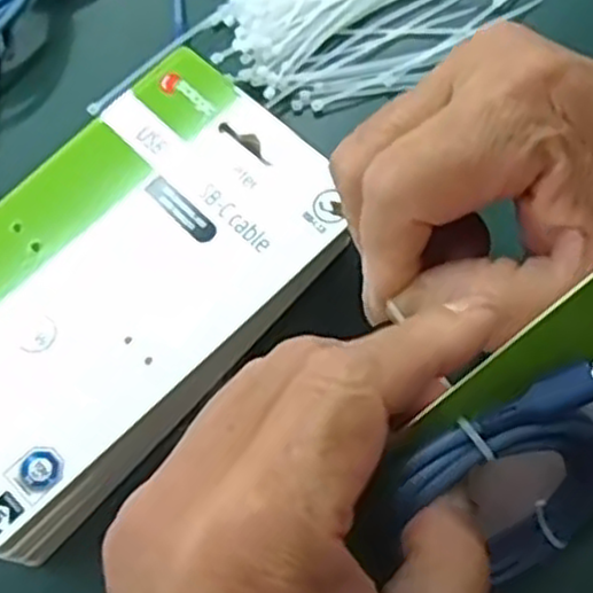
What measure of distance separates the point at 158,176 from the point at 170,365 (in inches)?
2.94

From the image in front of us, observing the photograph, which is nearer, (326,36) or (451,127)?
(451,127)

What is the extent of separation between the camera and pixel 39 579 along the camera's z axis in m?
0.310

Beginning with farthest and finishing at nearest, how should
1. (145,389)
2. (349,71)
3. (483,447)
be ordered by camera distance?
(349,71) → (145,389) → (483,447)

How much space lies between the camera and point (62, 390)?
0.964 ft

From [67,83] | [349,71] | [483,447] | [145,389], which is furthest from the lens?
[67,83]

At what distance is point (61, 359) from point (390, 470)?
14.5 cm

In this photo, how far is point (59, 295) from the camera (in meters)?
0.308

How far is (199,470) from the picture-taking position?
172 mm

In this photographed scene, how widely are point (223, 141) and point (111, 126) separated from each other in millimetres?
44

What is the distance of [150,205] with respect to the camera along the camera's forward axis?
31.7cm

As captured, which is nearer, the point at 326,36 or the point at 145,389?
the point at 145,389

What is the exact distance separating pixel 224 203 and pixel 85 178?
55mm

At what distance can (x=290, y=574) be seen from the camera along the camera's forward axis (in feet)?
0.490

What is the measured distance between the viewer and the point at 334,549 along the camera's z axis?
6.12 inches

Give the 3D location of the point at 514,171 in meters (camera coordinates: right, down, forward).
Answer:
(0.056, -0.032, 0.210)

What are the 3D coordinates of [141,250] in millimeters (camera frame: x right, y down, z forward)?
(-56, -16, 311)

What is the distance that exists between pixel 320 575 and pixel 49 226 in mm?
206

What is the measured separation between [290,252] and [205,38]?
0.436ft

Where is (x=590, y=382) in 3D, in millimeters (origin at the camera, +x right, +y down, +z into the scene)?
(74, 22, 201)

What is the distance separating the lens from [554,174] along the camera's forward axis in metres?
0.211

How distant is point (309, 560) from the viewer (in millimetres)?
152

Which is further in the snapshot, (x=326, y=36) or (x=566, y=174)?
(x=326, y=36)
